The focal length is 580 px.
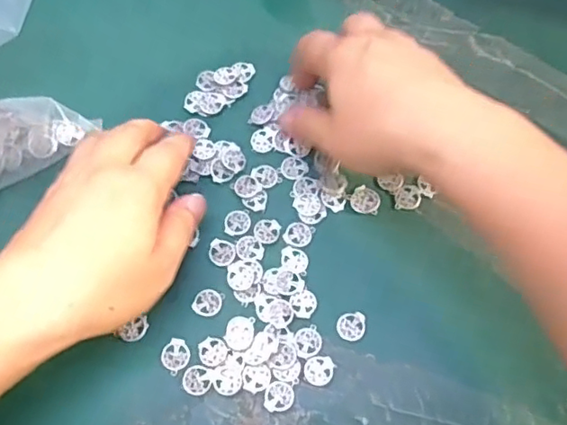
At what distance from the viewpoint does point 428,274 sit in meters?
0.33

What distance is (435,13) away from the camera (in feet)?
1.33

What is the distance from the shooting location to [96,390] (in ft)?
0.96

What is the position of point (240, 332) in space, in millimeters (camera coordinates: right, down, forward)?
(-23, 64, 307)

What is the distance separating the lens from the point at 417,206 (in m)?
0.34

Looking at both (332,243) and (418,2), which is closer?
(332,243)

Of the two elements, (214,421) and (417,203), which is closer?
(214,421)

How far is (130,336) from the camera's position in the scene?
0.999 ft

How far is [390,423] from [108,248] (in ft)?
0.55

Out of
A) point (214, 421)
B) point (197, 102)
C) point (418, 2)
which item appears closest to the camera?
point (214, 421)

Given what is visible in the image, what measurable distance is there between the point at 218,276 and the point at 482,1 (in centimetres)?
26.9

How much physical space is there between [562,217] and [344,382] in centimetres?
13.9

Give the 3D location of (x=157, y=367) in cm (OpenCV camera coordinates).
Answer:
(-6.6, 8.1, 30.0)

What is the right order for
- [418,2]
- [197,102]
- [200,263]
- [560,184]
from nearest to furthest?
[560,184], [200,263], [197,102], [418,2]

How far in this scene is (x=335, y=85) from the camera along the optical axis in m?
0.29

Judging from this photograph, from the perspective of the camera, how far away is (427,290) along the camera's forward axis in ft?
1.07

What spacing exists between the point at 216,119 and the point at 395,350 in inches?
6.85

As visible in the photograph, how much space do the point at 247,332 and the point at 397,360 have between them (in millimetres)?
81

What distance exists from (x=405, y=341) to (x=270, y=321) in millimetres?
74

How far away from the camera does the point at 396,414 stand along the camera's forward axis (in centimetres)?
29.8

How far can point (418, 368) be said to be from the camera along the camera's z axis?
0.31 m

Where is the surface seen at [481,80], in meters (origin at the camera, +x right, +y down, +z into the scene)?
(0.129, -0.086, 0.384)

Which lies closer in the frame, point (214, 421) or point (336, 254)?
point (214, 421)
